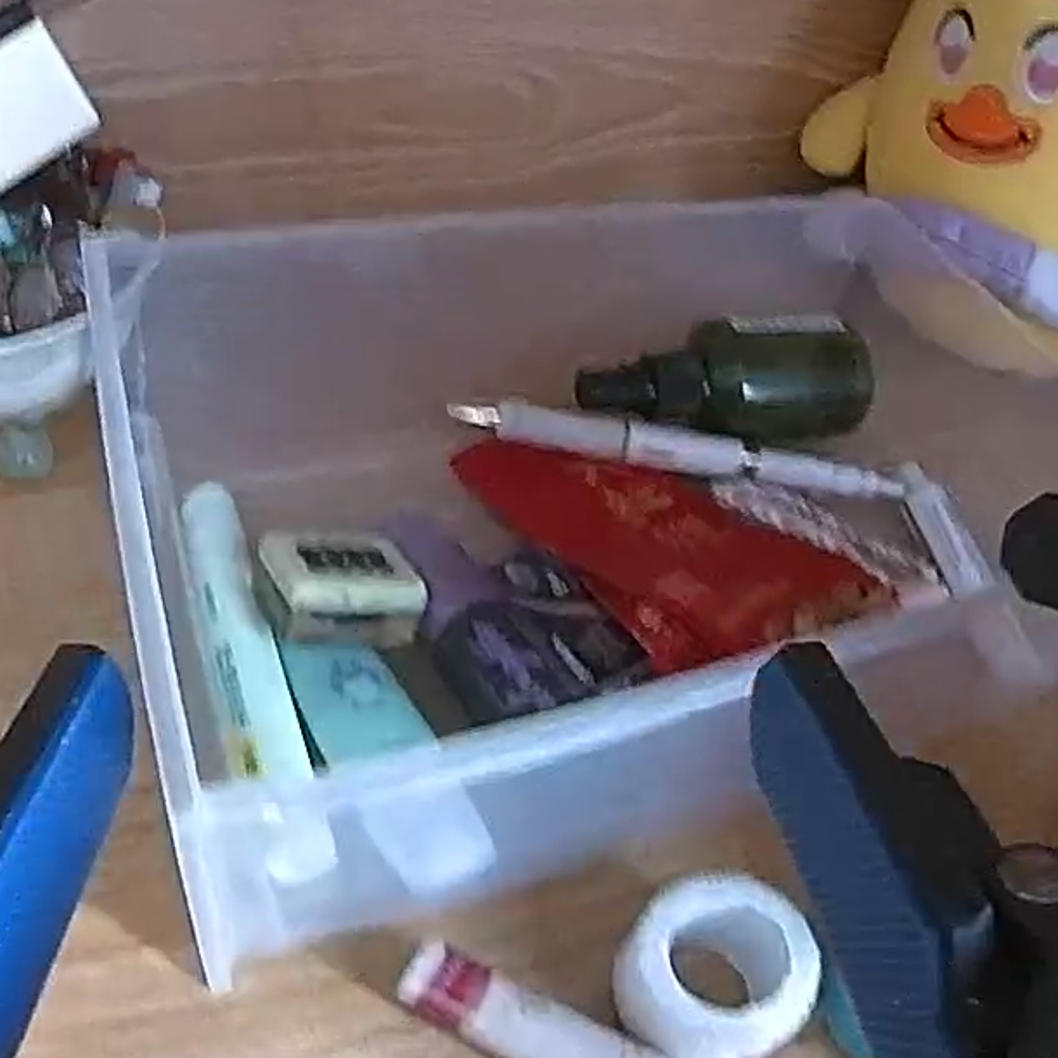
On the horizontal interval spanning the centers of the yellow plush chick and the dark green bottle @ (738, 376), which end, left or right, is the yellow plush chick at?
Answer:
right
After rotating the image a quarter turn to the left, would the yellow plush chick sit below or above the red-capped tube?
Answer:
above
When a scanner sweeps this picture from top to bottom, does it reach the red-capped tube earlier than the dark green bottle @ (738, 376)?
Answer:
no
